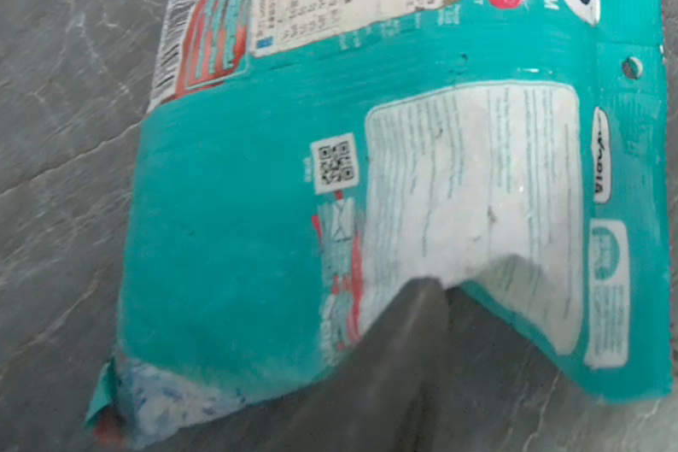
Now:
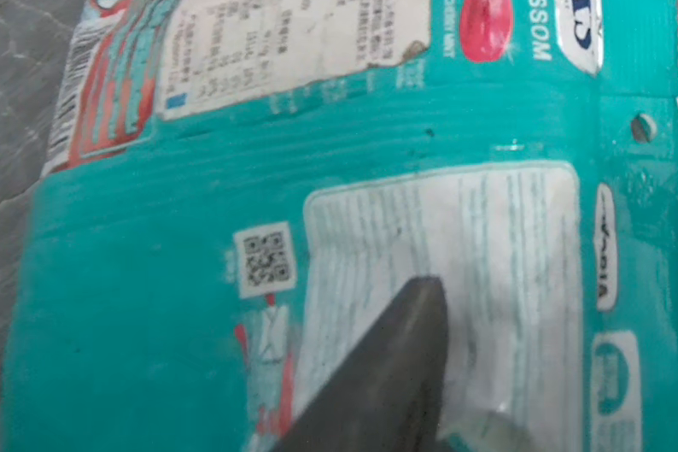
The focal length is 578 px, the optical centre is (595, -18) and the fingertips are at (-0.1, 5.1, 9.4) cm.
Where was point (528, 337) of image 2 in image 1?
[539, 205]
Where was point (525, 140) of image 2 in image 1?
[538, 66]
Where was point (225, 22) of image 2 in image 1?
out of view
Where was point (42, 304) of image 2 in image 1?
[157, 203]
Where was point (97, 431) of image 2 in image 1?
[204, 297]
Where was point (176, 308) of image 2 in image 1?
[265, 202]
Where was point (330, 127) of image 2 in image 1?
[386, 57]
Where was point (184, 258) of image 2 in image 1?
[271, 164]
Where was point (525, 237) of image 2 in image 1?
[537, 134]
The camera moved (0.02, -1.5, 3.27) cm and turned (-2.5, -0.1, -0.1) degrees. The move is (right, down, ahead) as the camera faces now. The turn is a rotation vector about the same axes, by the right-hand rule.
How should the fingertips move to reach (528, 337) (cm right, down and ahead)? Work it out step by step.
Match in image 1: (539, 205)
Lens distortion: small
With the camera's turn undone = (539, 205) rotated by (2.5, 0.1, 0.1) degrees = (541, 176)
Parallax in y = 176 - 337 = -161 px
Pixels from centre = 176 - (-18) = 194 px
Depth = (focal length * move down - pixels from centre * move ahead) / parallax = (578 * (-1.5) - 194 * 3.27) / (-161) = (-867 - 634.38) / (-161) = -1501.38 / (-161) = 9.3 cm
Right of the camera ≈ -1.1 cm
Down from the camera ≈ 5.4 cm
Offset = (right, down, depth) - fingertips = (-1.1, 5.4, 9.3) - (-0.1, 5.1, 9.4) = (-1.0, 0.3, -0.1) cm
Between the fingers? yes
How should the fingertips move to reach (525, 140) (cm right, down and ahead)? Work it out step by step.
Match in image 1: (538, 66)
Lens distortion: small
With the camera's turn undone = (538, 66) rotated by (2.5, 0.1, 0.1) degrees = (539, 40)
Parallax in y = 40 - 140 = -100 px
Pixels from centre = 40 - (-18) = 58 px
Depth = (focal length * move down - pixels from centre * move ahead) / parallax = (578 * (-1.5) - 58 * 3.27) / (-100) = (-867 - 189.66) / (-100) = -1056.66 / (-100) = 10.6 cm
Right of the camera ≈ -1.3 cm
Down from the camera ≈ 2.7 cm
Offset = (right, down, depth) - fingertips = (-1.3, 2.7, 10.6) - (-0.1, 5.1, 9.4) = (-1.2, -2.4, 1.2) cm
Between the fingers? no
